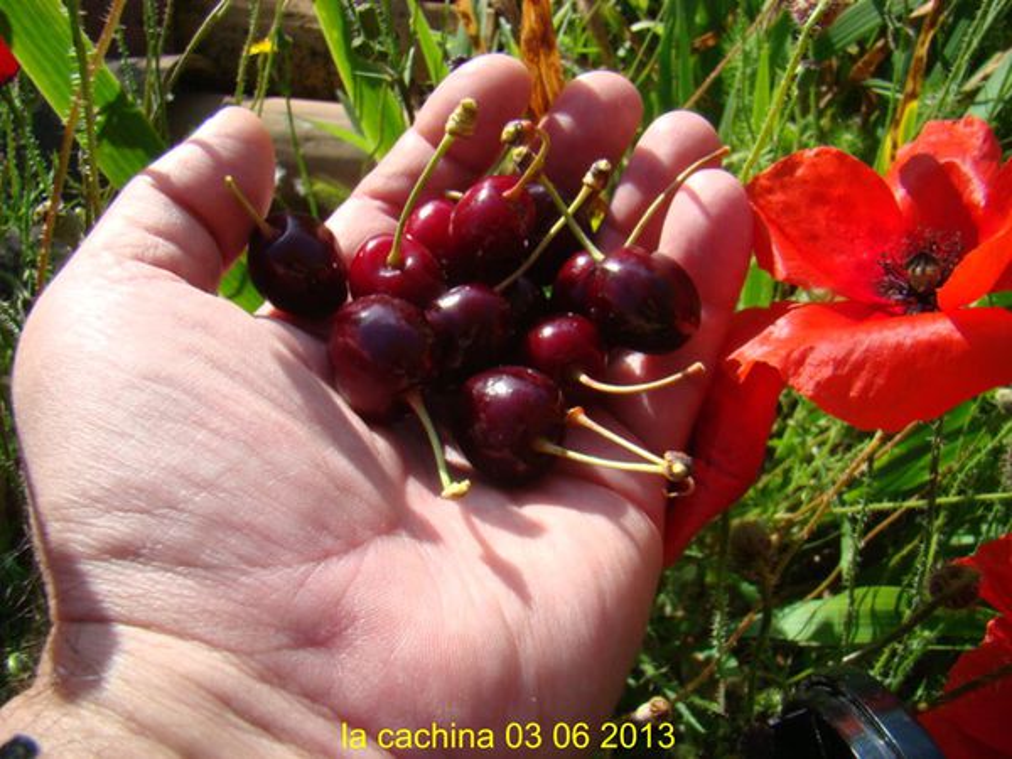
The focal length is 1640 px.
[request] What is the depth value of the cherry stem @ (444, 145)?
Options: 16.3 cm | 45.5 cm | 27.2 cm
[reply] 27.2 cm
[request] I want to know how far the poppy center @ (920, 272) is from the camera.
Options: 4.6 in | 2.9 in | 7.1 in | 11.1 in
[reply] 11.1 in
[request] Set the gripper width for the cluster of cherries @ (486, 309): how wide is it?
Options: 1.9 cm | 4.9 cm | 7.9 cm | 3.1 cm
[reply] 7.9 cm
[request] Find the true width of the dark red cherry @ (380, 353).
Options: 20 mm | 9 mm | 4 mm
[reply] 20 mm
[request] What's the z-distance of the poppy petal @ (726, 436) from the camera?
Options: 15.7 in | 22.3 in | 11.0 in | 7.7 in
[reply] 11.0 in
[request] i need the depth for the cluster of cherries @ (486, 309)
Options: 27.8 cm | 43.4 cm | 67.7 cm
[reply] 27.8 cm
